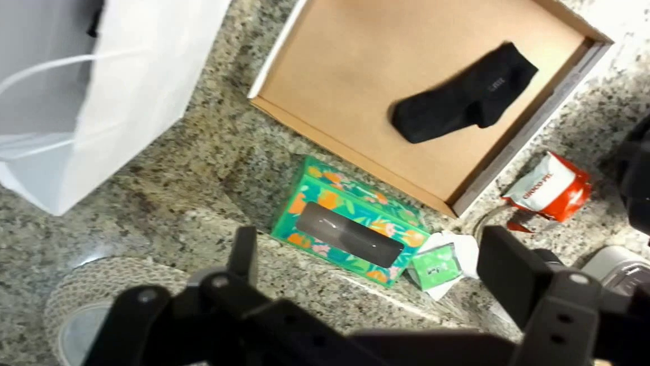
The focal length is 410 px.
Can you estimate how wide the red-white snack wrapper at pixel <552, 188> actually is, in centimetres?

9.1 centimetres

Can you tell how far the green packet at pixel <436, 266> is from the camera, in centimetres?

72.8 centimetres

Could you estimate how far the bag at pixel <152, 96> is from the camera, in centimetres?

47.4 centimetres

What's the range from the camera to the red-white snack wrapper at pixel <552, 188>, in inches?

25.6 inches

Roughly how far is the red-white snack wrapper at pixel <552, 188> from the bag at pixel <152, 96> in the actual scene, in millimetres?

607 millimetres

